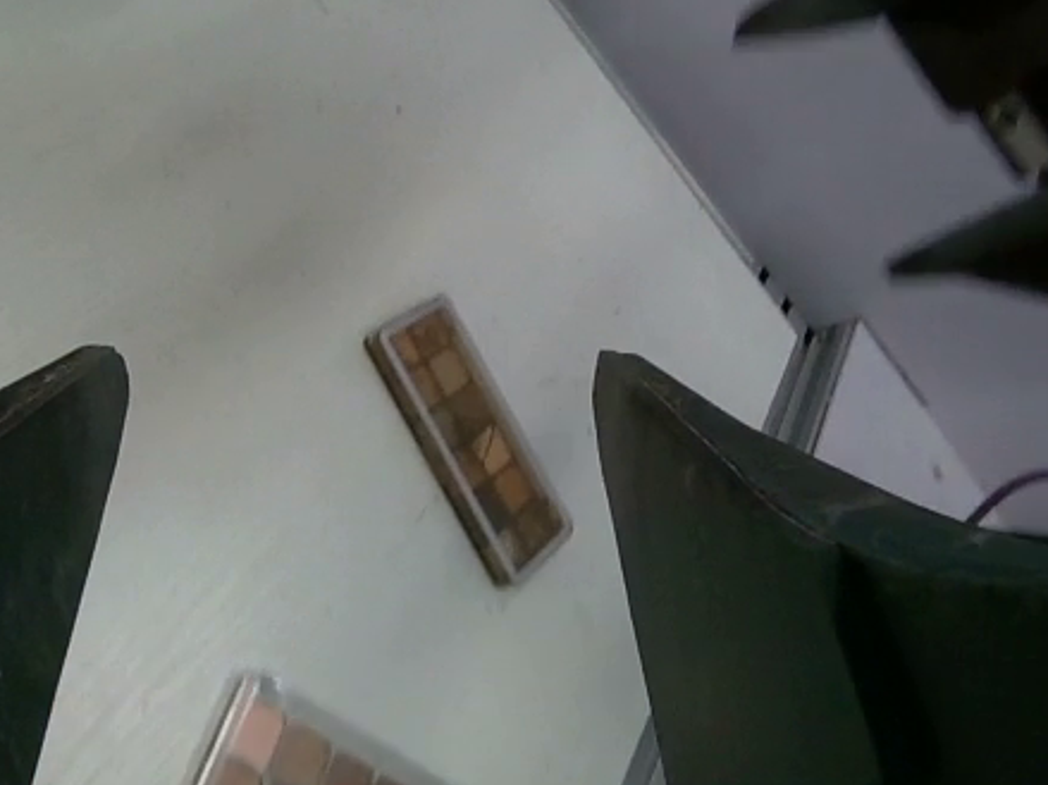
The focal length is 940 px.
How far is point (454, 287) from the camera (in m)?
0.47
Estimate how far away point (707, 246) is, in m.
0.63
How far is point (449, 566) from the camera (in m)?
0.41
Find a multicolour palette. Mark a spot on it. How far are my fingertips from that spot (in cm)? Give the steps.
Where the fingertips would meet: pixel (354, 372), depth: about 14.9 cm
Multicolour palette: pixel (461, 423), depth: about 43.5 cm
Ahead = object depth - fingertip depth = 43.5 - 14.9 = 28.6 cm
Right of the fingertips: about 4.0 cm
Down from the fingertips: about 5.6 cm
Straight-line distance = sqrt(ahead^2 + right^2 + down^2) = sqrt(28.6^2 + 4.0^2 + 5.6^2) = 29.4 cm
